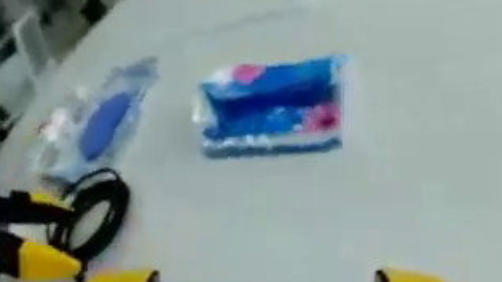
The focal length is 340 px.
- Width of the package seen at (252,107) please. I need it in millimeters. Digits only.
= 133
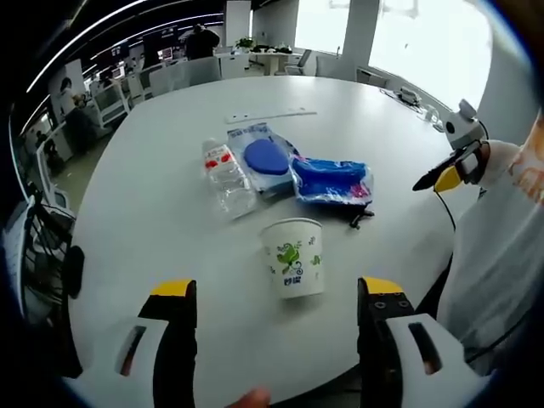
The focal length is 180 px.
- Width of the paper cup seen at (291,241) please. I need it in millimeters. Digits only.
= 61
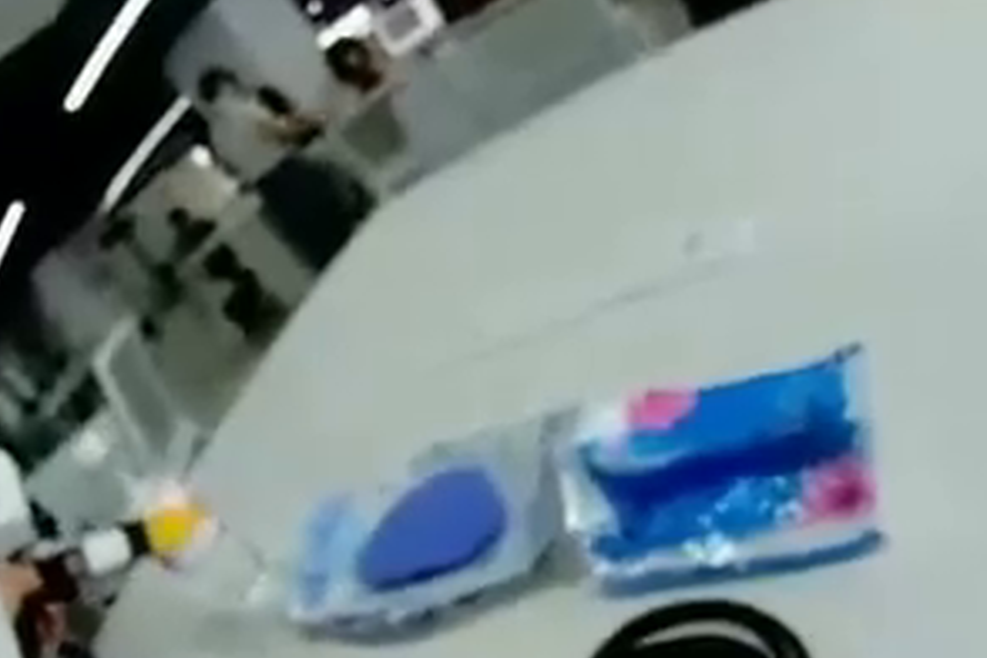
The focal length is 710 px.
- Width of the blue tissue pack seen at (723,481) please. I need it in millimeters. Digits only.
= 131
